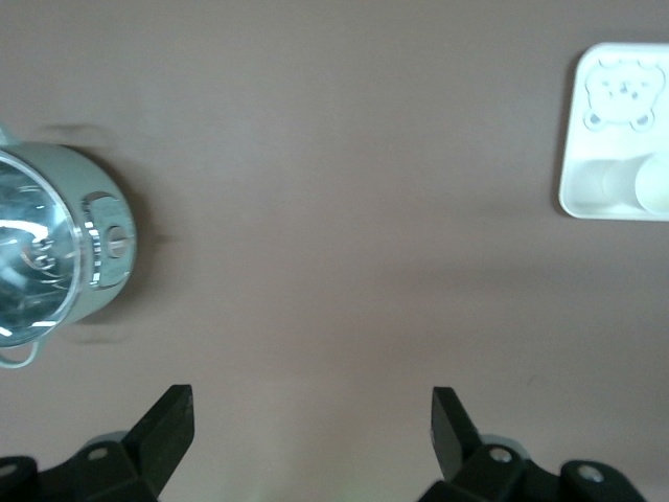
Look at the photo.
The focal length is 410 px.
**Give a pixel on the cup, and its distance along the optical axis in m.**
(x=653, y=183), 0.493 metres

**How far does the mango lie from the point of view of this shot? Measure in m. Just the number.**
mango not found

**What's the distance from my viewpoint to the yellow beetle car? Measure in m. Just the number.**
not found

**Point to the tray.**
(x=577, y=157)

**Measure the point at (x=452, y=178) to the point at (x=452, y=112), straight line. Measure in m. Just the number.**
0.088

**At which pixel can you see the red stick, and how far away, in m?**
red stick not found

